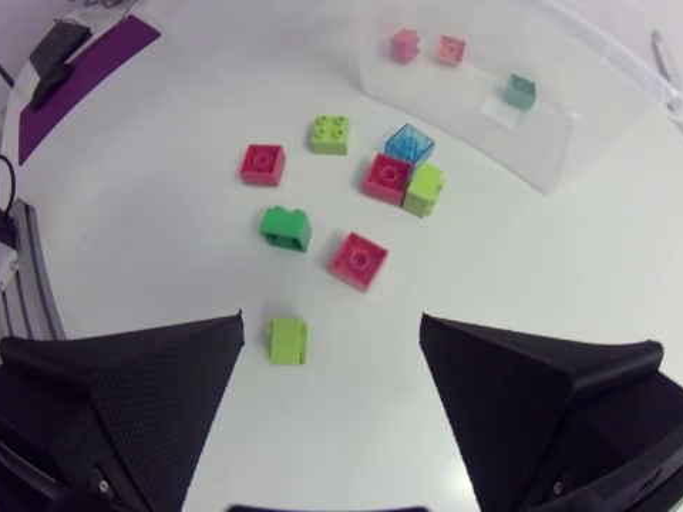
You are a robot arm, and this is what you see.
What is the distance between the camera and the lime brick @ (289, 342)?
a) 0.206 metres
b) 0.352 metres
a

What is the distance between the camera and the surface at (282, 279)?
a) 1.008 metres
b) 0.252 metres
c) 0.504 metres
b

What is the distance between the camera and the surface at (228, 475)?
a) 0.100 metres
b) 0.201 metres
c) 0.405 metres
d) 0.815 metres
b

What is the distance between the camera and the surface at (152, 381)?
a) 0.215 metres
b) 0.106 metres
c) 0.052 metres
c

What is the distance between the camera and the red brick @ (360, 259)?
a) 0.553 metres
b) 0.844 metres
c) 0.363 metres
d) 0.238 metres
d

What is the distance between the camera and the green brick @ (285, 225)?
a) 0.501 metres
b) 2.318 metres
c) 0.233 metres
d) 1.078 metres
c

